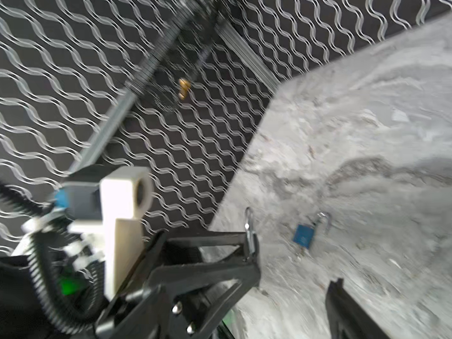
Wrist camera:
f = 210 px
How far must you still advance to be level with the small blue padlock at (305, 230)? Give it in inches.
Close to 10.1 inches.
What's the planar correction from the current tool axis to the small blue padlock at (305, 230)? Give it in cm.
It's 11.5 centimeters right and 18.7 centimeters down in the gripper's frame.
